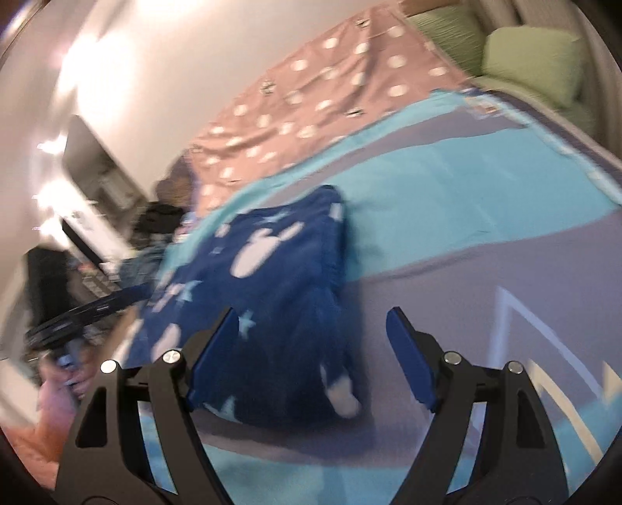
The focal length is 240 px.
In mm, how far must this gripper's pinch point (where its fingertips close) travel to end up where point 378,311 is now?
75

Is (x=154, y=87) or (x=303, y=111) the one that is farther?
(x=154, y=87)

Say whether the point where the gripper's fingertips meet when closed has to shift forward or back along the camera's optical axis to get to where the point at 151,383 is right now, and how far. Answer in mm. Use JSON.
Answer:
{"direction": "back", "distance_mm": 74}

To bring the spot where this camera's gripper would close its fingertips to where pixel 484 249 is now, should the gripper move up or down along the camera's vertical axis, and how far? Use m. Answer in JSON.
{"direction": "up", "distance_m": 0.034}

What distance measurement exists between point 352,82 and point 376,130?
0.369 meters

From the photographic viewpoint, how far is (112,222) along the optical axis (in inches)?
113.26

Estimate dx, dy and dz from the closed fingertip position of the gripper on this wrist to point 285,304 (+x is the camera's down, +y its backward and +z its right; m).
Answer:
(0.007, -0.046, -0.021)

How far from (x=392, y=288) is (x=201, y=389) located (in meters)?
0.162

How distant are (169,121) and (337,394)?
1803 millimetres

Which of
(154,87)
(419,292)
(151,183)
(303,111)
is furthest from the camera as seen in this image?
(151,183)

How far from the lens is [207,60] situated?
39.37 inches

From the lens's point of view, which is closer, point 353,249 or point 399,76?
point 353,249

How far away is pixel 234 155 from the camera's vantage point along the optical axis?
1151 mm

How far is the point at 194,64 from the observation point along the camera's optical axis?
101.7cm

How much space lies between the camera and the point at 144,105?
120.3 cm

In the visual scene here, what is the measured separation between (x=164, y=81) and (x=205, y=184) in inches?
33.76

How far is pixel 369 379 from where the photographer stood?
14.4 cm

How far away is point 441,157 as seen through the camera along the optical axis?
29.5 centimetres

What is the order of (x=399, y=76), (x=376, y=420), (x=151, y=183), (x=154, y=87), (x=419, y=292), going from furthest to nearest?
(x=151, y=183), (x=154, y=87), (x=399, y=76), (x=419, y=292), (x=376, y=420)

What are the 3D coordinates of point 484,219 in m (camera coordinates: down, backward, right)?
(-0.027, -0.187, 0.169)

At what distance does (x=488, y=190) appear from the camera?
21.2 centimetres

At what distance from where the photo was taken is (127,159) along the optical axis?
60.04 inches

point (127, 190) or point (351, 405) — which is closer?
point (351, 405)

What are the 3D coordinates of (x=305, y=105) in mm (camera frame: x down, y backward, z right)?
(-646, -953, -24)

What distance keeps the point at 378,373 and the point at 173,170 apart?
1.687 meters

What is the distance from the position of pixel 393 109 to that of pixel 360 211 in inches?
24.87

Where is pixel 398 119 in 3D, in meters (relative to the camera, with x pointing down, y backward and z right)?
(-0.380, -0.606, 0.259)
